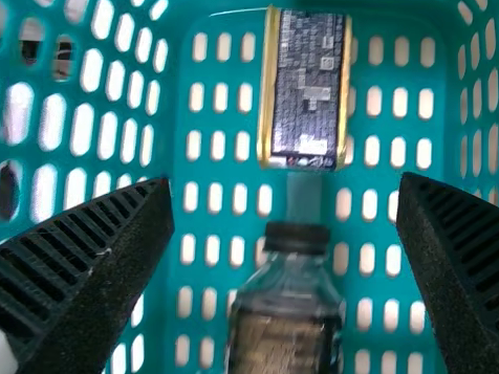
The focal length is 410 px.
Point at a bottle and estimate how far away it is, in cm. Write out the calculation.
Position in the image: (282, 353)
Edges: (230, 331), (338, 341)
Apparent size = sqrt((338 - 230)**2 + (341 - 331)**2) = 108 px
Actual size ~ 5.9 cm
Depth = focal length * actual size / apparent size = 410 * 5.9 / 108 = 22.4 cm
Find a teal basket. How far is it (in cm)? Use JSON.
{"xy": [484, 39], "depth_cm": 23.0}
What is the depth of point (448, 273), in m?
0.092
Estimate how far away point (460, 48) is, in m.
0.264
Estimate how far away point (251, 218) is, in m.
0.288
